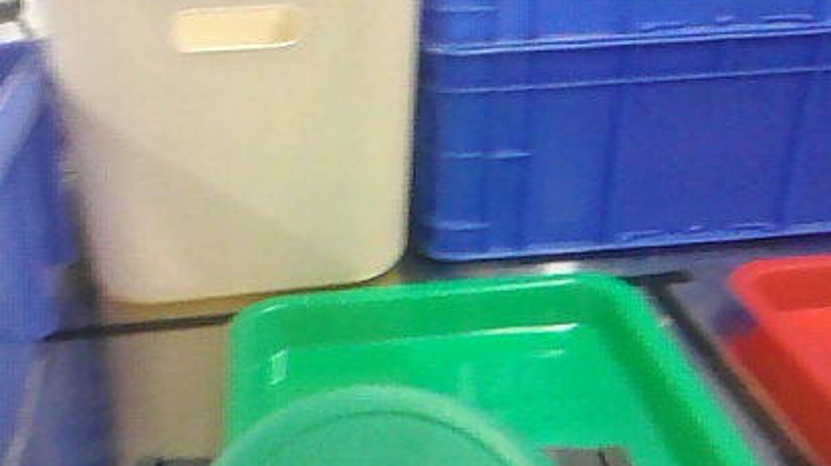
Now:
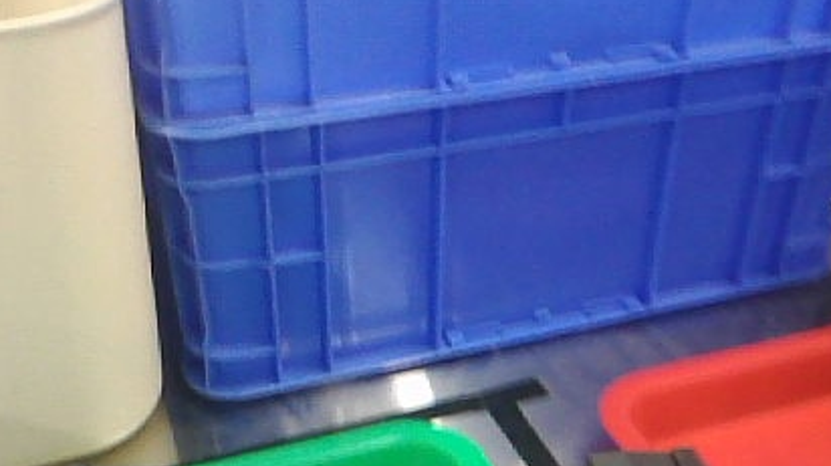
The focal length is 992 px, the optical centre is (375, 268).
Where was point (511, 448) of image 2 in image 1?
[661, 307]
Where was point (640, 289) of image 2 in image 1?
[777, 214]
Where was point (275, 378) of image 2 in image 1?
[483, 249]
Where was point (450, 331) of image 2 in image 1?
[620, 232]
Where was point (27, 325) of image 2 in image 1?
[329, 174]
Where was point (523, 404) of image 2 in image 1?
[672, 284]
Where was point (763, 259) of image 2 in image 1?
out of view
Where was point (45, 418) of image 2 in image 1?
[328, 247]
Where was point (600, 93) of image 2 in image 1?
[753, 48]
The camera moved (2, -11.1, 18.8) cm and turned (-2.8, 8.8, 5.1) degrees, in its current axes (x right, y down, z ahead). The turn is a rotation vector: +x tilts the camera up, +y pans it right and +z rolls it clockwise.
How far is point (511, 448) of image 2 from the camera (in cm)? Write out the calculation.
Same point in image 1: (661, 307)
Lens distortion: small
Corrected for the turn = (661, 307) rotated by (2.8, -8.8, -5.1) degrees = (502, 240)
Parallax in y = 240 - 448 = -208 px
Pixels from centre = 240 - 268 = -28 px
Depth = (focal length * move down - pixels from centre * move ahead) / parallax = (992 * (-11.1) - (-28) * 18.8) / (-208) = (-11011.2 - (-526.4)) / (-208) = -10484.8 / (-208) = 50.4 cm
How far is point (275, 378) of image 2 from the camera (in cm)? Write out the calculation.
Same point in image 1: (483, 249)
Lens distortion: small
Corrected for the turn = (483, 249) rotated by (2.8, -8.8, -5.1) degrees = (326, 198)
Parallax in y = 198 - 378 = -180 px
Pixels from centre = 198 - 268 = -70 px
Depth = (focal length * move down - pixels from centre * move ahead) / parallax = (992 * (-11.1) - (-70) * 18.8) / (-180) = (-11011.2 - (-1316)) / (-180) = -9695.2 / (-180) = 53.9 cm
